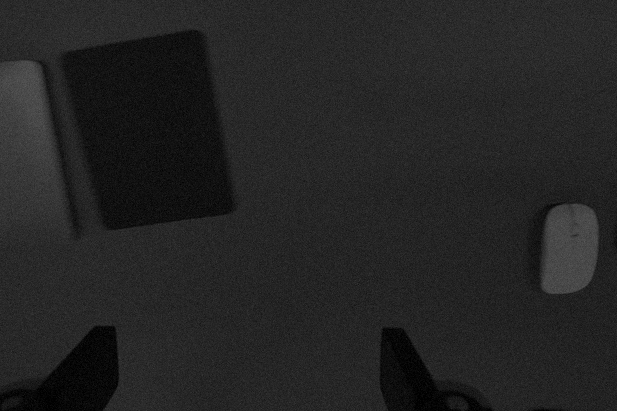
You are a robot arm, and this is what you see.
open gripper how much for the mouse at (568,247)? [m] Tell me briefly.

Close to 0.063 metres.

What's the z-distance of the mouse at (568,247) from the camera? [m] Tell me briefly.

0.505 metres.

